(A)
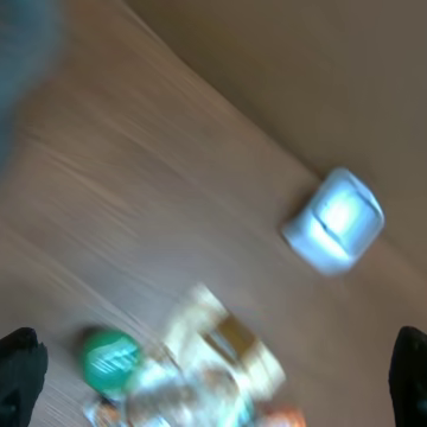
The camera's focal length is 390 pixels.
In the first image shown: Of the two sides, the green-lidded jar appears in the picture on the left.
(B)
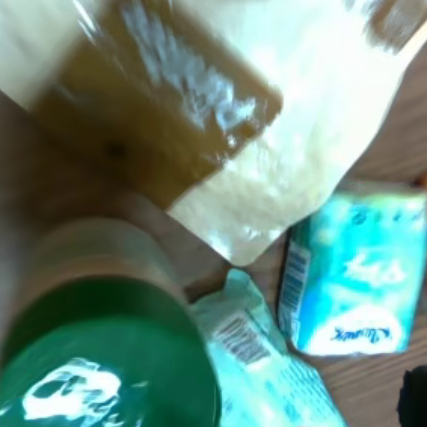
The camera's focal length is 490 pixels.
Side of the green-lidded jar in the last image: left.
